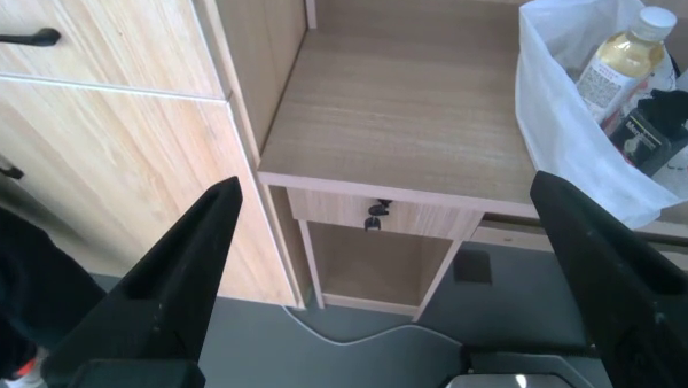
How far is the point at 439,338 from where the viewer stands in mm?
1053

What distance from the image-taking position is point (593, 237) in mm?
95

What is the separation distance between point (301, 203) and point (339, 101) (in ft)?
0.531

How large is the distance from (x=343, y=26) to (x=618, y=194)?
0.498 m

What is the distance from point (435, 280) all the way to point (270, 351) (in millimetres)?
522

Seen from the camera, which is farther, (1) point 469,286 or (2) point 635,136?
(1) point 469,286

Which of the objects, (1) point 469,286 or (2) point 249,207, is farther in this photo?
(1) point 469,286

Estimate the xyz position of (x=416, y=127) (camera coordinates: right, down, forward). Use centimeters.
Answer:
(10.1, -9.2, 54.5)

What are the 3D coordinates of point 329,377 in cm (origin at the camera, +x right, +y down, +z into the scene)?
(-4.0, 48.2, 99.9)

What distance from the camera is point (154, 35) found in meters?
0.359

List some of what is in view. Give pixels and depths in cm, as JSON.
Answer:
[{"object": "bag", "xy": [568, 127], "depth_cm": 42.2}]

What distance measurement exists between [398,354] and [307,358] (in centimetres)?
24.5

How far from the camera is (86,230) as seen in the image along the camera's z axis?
0.773 m

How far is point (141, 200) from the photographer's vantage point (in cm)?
63.0

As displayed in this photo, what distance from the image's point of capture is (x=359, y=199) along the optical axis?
20.78 inches

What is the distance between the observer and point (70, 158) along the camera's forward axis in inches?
21.99

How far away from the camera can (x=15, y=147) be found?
0.554 m

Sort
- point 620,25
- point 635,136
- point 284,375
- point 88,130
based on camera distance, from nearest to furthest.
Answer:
1. point 635,136
2. point 88,130
3. point 620,25
4. point 284,375
